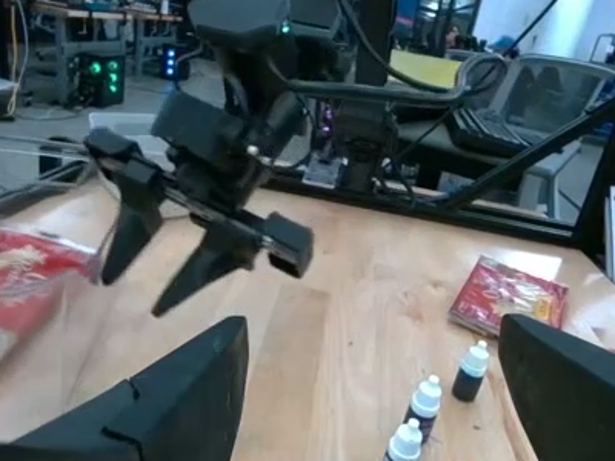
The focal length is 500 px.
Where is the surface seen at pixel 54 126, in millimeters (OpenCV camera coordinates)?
(-2048, -841, 4129)

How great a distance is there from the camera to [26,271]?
37.4 centimetres

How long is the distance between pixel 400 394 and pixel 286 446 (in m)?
0.104

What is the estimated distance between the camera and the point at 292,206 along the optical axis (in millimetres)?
715

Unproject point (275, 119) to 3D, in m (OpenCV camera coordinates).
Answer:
(-0.022, -0.078, 0.352)

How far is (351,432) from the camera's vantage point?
32.9cm

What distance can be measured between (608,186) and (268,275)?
52.4 cm

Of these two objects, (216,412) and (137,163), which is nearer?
(216,412)

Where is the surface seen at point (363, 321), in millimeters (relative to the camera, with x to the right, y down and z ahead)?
(52, 85, 459)

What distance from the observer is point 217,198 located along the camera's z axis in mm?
346

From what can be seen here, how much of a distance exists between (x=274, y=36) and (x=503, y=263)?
16.42 inches

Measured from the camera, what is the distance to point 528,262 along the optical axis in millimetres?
663

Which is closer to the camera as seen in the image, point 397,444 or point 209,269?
point 397,444

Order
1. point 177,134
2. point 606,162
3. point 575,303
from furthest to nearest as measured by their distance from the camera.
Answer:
point 606,162, point 575,303, point 177,134

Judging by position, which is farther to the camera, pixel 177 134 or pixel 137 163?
pixel 137 163

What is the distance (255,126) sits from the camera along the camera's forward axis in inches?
13.15

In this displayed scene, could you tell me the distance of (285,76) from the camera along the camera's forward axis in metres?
0.346

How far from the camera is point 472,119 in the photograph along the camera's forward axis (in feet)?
3.653

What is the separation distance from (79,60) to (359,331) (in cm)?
531.5

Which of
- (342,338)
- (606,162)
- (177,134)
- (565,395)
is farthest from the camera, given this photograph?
(606,162)

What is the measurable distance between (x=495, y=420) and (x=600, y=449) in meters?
0.322

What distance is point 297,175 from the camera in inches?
31.32

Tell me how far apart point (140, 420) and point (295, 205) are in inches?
26.10
